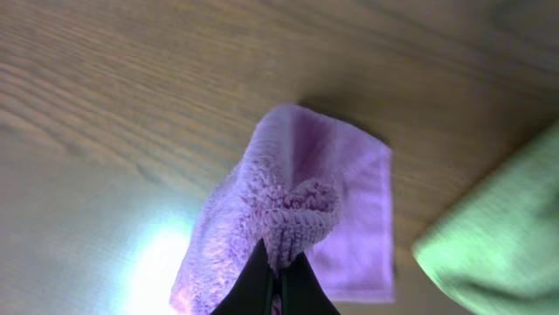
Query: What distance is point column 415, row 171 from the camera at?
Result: 0.267m
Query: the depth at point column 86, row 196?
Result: 0.295m
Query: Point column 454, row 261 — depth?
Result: 0.245m
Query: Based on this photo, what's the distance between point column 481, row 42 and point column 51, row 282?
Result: 0.494m
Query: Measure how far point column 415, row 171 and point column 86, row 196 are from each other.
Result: 0.334m
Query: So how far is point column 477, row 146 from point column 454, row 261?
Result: 0.107m
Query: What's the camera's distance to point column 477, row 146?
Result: 0.262m
